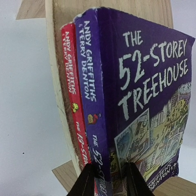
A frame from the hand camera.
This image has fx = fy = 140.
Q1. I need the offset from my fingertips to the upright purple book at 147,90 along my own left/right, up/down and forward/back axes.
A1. right: 2.5 centimetres, up: 5.2 centimetres, forward: 2.3 centimetres

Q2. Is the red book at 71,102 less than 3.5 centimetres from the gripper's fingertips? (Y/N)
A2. N

